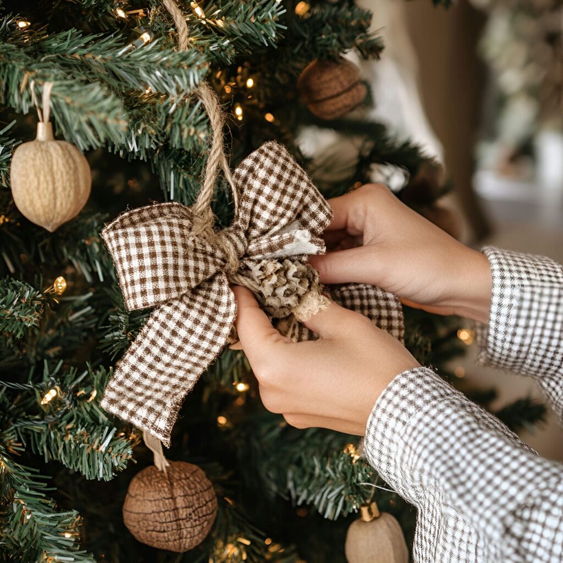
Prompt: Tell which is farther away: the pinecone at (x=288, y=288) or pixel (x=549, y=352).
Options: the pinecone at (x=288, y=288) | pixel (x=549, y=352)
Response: pixel (x=549, y=352)

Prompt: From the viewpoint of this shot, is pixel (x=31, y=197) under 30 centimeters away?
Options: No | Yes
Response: No

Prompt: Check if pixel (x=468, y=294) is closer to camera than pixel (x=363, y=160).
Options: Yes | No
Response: Yes

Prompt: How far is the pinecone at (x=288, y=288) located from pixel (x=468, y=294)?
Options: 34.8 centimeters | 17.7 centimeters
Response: 17.7 centimeters

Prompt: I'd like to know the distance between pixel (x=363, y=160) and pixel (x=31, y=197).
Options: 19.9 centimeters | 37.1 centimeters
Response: 37.1 centimeters

